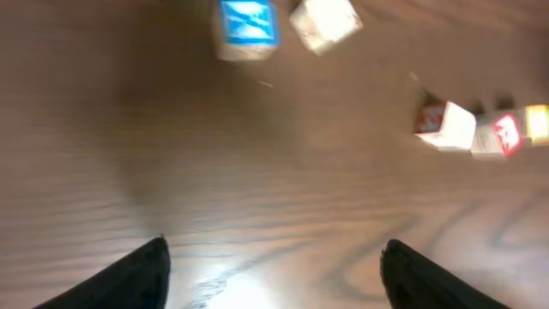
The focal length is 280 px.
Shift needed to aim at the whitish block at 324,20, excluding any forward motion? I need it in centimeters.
3.5 right / 7.2 up
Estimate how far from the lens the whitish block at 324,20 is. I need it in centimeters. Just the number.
19.6
